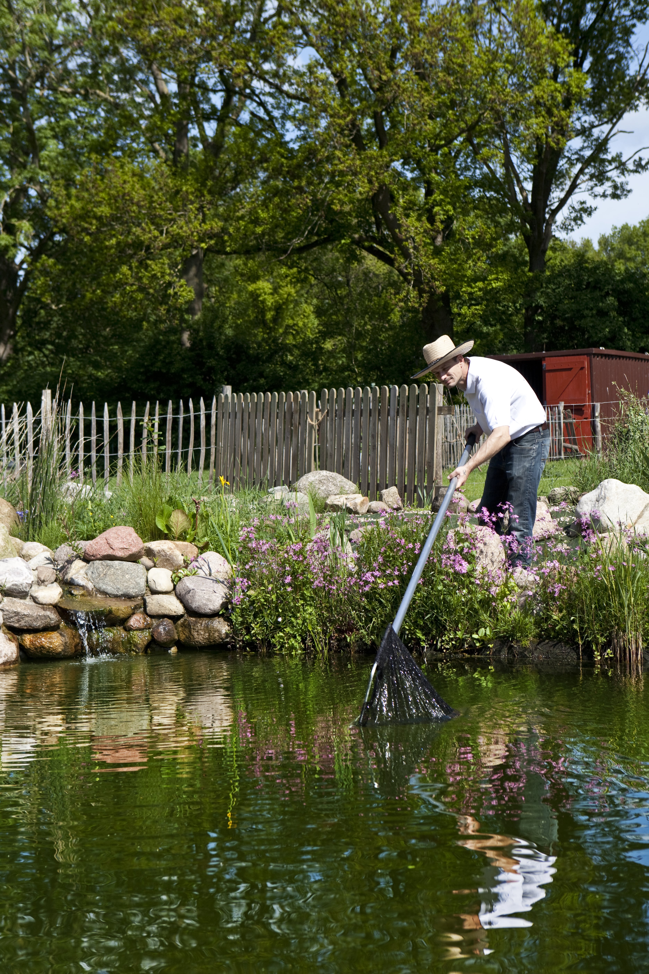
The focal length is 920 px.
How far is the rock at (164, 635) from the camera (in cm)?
728.5
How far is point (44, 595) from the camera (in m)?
7.430
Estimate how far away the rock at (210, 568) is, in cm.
750.8
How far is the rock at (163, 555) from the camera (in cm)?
779.7
